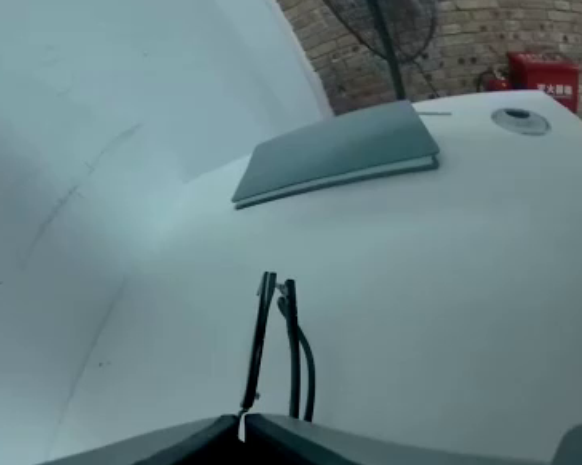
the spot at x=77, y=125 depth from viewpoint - 26.7 centimeters
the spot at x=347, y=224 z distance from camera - 21.8 centimeters
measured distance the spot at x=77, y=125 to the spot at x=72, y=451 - 42.5 centimeters
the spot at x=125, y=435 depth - 12.0 centimeters
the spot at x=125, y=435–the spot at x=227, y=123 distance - 73.7 centimeters
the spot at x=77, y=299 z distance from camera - 21.4 centimeters
